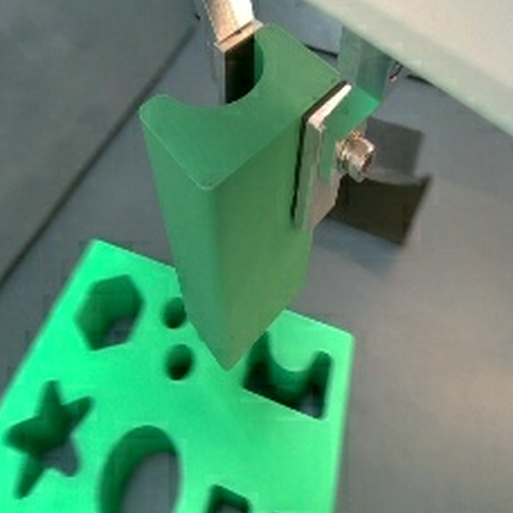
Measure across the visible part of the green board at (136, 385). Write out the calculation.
Real size ~ 24.1 cm
Opposite edges: (10, 385), (347, 385)
Apparent size = 347 - 10 = 337 px
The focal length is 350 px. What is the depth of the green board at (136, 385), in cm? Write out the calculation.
Distance from the camera = focal length * real size / apparent size = 350 * 24.1 / 337 = 25.0 cm
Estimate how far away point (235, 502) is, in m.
0.240
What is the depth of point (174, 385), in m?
0.250
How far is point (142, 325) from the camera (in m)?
0.272
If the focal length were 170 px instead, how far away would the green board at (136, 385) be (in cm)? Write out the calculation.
Distance from the camera = focal length * real size / apparent size = 170 * 24.1 / 337 = 12.2 cm
